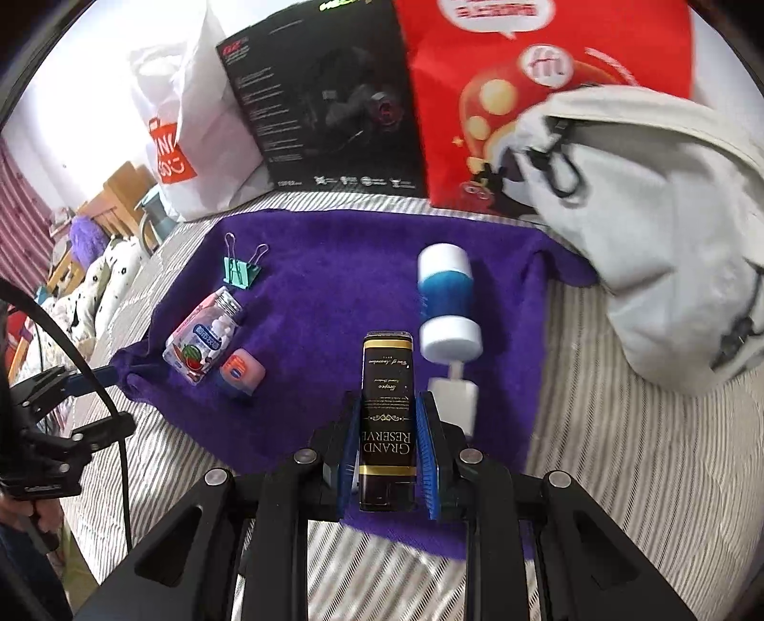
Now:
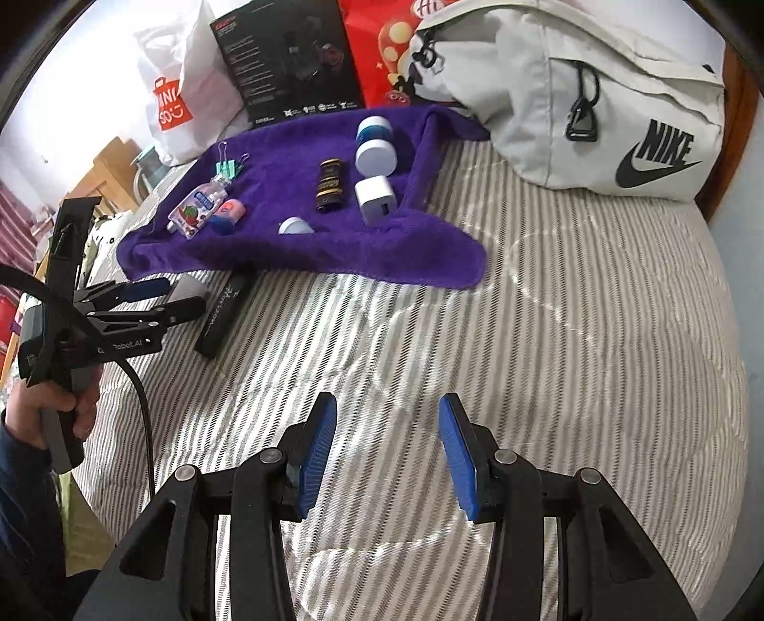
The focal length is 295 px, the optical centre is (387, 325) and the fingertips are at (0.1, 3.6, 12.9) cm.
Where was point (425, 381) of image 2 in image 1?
out of view
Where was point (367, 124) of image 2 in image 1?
[438, 266]
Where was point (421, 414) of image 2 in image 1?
out of view
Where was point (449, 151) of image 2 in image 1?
[547, 306]
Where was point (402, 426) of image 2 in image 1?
out of view
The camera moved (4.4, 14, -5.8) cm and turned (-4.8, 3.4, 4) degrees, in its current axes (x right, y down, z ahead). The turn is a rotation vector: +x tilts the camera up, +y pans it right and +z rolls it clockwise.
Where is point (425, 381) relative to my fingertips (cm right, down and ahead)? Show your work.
Same point in image 1: out of view, so can't triangulate
Depth by eye ≈ 16.3 cm
Right of the camera = (x - centre x) × depth / focal length = (425 - 387) × 16.3 / 295 = 2.1 cm
Down from the camera = (y - centre y) × depth / focal length = (381 - 325) × 16.3 / 295 = 3.1 cm
From the fingertips = (right, down, depth) - fingertips = (2.1, 3.1, 16.3) - (0.1, 3.6, 12.9) = (2.0, -0.5, 3.4) cm
Between the fingers? no
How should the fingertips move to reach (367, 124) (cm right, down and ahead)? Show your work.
Same point in image 1: (438, 266)
Lens distortion: too large to triangulate
Depth by eye ≈ 24.0 cm
Right of the camera ≈ -2.0 cm
Down from the camera ≈ -19.6 cm
From the fingertips = (right, down, depth) - fingertips = (-2.0, -19.6, 24.0) - (0.1, 3.6, 12.9) = (-2.1, -23.2, 11.1) cm
Between the fingers? no
